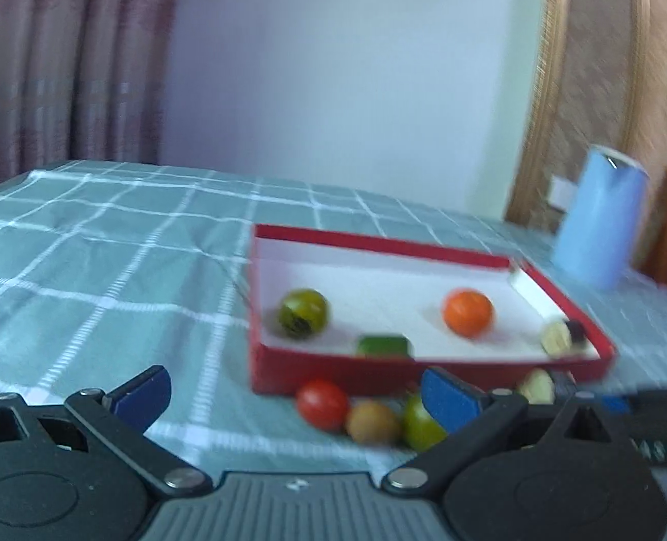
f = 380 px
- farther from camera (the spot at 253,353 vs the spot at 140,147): the spot at 140,147
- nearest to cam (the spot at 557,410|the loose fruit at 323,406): the spot at 557,410
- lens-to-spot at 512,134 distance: 1088 mm
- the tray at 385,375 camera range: 207 mm
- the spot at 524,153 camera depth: 1012 mm
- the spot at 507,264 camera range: 430 mm
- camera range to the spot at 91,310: 226 mm
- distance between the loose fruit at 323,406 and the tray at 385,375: 43 mm
